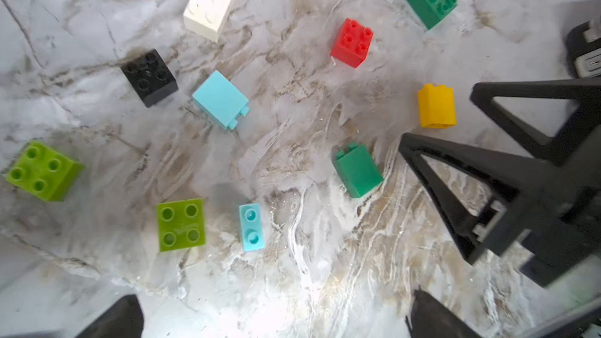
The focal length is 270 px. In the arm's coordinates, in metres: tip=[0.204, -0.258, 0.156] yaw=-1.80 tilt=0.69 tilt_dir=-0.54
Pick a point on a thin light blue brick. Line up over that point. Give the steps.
Thin light blue brick: at (252, 226)
Going straight down, the gripper lands at: (233, 247)
Gap right in the picture ≈ 0.010 m
Gap up in the picture ≈ 0.019 m
Picture right, in the arm's axes = (cos(yaw), sin(yaw)) = (cos(-1.80), sin(-1.80)) = (-0.227, -0.974)
Picture up, in the arm's axes = (-sin(yaw), cos(yaw)) = (0.974, -0.227)
Move = gap right × picture right + gap up × picture up = 0.010 × (-0.227, -0.974) + 0.019 × (0.974, -0.227) = (0.016, -0.014) m
Target = tip + move = (0.204, -0.258) + (0.016, -0.014) = (0.220, -0.272) m
Length of the move = √(0.016² + (-0.014)²) = 0.021 m
Lined up before moving (within 0.02 m)? 0.021 ≥ 0.02, so no
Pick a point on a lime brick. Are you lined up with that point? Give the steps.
Lime brick: at (182, 224)
Going straight down, the gripper lands at: (233, 247)
Gap right in the picture ≈ -0.040 m
Gap up in the picture ≈ 0.021 m
Picture right, in the arm's axes = (cos(yaw), sin(yaw)) = (cos(-1.80), sin(-1.80)) = (-0.227, -0.974)
Picture up, in the arm's axes = (-sin(yaw), cos(yaw)) = (0.974, -0.227)
Move = gap right × picture right + gap up × picture up = -0.040 × (-0.227, -0.974) + 0.021 × (0.974, -0.227) = (0.030, 0.034) m
Target = tip + move = (0.204, -0.258) + (0.030, 0.034) = (0.234, -0.224) m
Length of the move = √(0.030² + 0.034²) = 0.045 m
Lined up (within 0.02 m)? 0.045 ≥ 0.02, so no
